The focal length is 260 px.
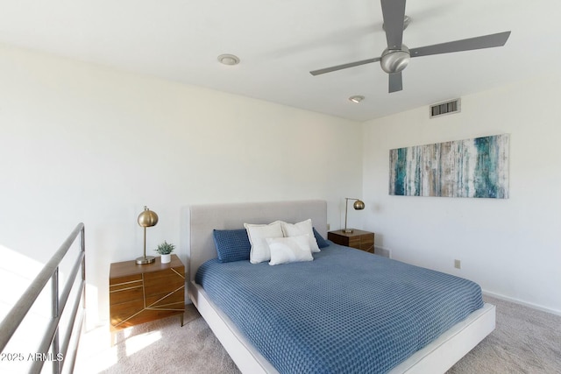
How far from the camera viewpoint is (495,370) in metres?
1.88

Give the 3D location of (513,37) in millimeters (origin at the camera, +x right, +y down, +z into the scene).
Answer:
(1827, -1177, 2031)

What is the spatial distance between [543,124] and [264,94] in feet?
10.1

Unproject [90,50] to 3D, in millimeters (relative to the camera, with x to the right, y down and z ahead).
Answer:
(-1636, -1179, 2230)

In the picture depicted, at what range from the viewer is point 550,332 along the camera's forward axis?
2344mm

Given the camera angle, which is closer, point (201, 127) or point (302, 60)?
point (302, 60)

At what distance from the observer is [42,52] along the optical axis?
2264 millimetres

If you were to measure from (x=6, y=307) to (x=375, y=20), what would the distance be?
3.60 m

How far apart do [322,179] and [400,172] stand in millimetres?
1210

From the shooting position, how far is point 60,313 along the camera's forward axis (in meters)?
1.17

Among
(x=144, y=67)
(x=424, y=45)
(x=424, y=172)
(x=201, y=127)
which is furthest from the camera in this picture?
(x=424, y=172)

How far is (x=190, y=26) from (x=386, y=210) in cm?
371

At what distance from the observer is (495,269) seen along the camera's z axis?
10.1 ft

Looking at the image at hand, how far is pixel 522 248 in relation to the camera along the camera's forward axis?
288 cm

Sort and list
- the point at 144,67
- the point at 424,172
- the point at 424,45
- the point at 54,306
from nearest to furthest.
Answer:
1. the point at 54,306
2. the point at 424,45
3. the point at 144,67
4. the point at 424,172

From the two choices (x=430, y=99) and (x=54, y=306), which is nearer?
(x=54, y=306)

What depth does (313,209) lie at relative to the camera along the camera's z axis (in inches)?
150

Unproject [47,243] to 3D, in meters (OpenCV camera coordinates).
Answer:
(-2.05, 0.50, 2.28)

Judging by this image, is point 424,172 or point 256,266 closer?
point 256,266

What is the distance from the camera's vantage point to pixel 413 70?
2607 millimetres

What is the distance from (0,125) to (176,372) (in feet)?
7.94

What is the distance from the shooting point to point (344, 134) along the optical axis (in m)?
4.39

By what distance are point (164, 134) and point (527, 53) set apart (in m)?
3.53
